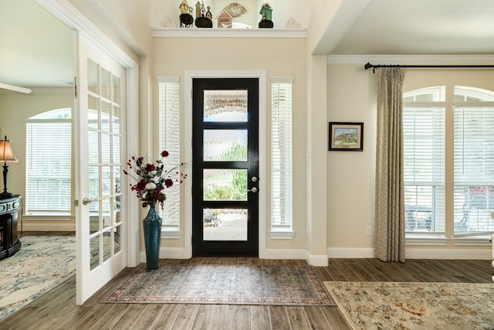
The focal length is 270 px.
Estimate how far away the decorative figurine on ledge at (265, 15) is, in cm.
366.0
